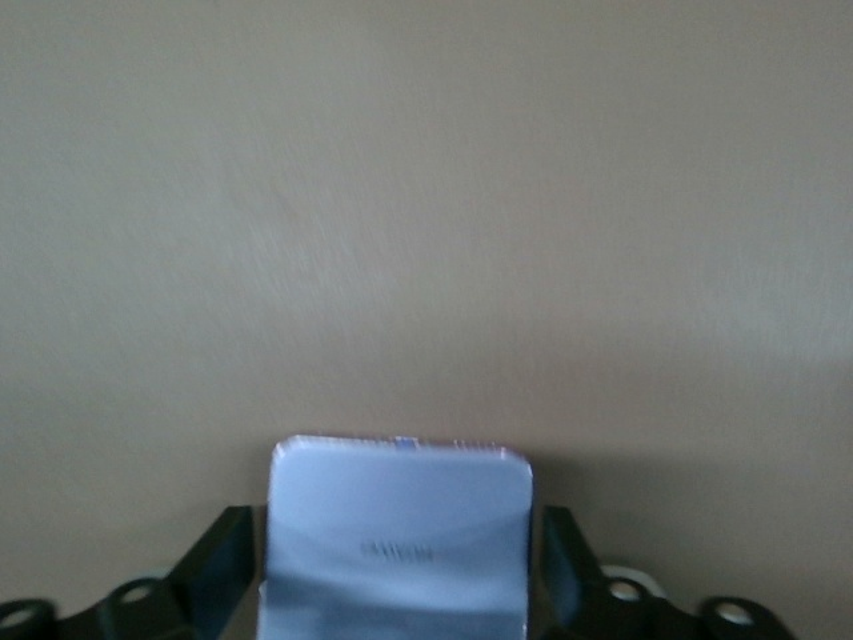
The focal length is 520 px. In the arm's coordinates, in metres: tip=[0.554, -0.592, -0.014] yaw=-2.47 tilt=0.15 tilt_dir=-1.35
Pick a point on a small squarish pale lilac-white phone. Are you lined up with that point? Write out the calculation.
Small squarish pale lilac-white phone: pixel (397, 542)
Where the gripper would land: (398, 521)
Gap right in the image ≈ 0.001 m
Gap up in the image ≈ 0.004 m
Image right, in the arm's axes = (cos(yaw), sin(yaw)) = (cos(-2.47), sin(-2.47)) = (-0.783, -0.622)
Image up, in the arm's axes = (-sin(yaw), cos(yaw)) = (0.622, -0.783)
Move = gap right · image right + gap up · image up = 0.001 · (-0.783, -0.622) + 0.004 · (0.622, -0.783) = (0.002, -0.004) m
Goal = tip + move = (0.554, -0.592) + (0.002, -0.004) = (0.556, -0.596) m
Length of the move = √(0.002² + (-0.004)²) = 0.004 m
Lined up (within 0.02 m)? 0.004 < 0.02, so yes
